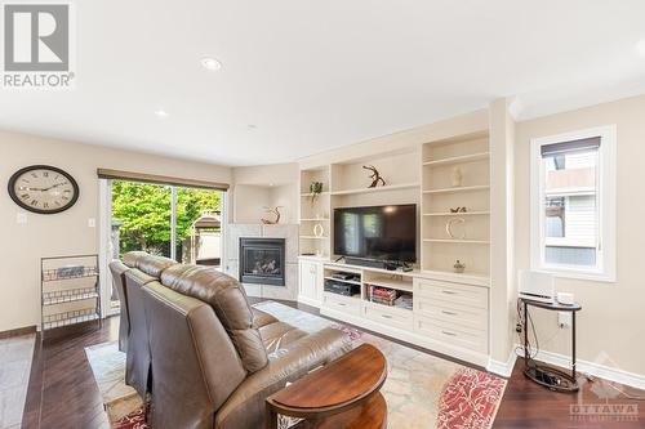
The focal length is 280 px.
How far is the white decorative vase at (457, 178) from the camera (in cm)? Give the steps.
Opposite edges: (457, 166), (457, 187)
True span ≈ 22.7 cm
Span in pixels = 187 - 166 = 21 px
Depth = focal length · true span / span in pixels = 280 · 22.7 / 21 = 302.7 cm
